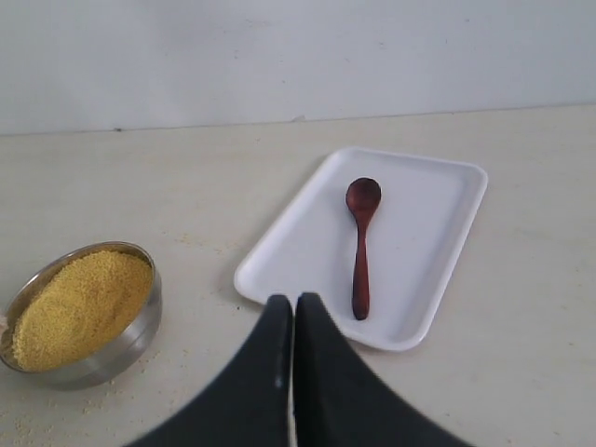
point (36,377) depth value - 14.1 in.
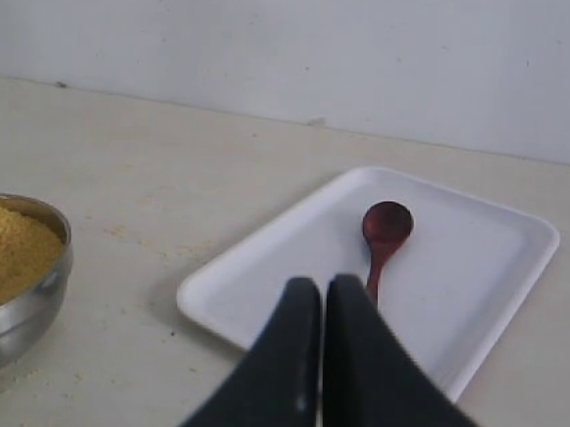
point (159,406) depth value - 15.4 in.
